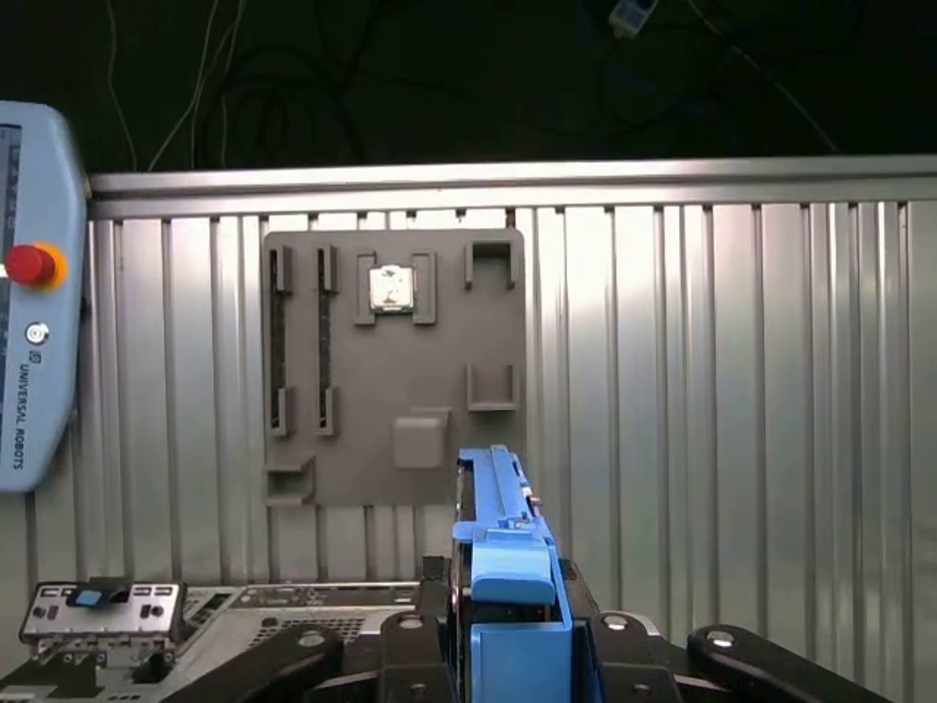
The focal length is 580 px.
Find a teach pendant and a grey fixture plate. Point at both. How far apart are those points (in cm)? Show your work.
Teach pendant: pixel (30, 352), depth ≈ 43.2 cm
Grey fixture plate: pixel (394, 366), depth ≈ 46.0 cm
Gap in the image plane ≈ 27.3 cm
Depth gap = 46.0 - 43.2 = 2.8 cm
Straight-line distance = √(gap in the image plane² + depth gap²) = √(27.3² + 2.8²) = 27.4 cm
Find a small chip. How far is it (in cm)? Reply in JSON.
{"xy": [391, 286], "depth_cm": 44.7}
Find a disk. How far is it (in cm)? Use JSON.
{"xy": [495, 564], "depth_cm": 12.1}
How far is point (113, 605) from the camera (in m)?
0.340
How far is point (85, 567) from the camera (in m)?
0.472
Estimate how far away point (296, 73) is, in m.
1.306
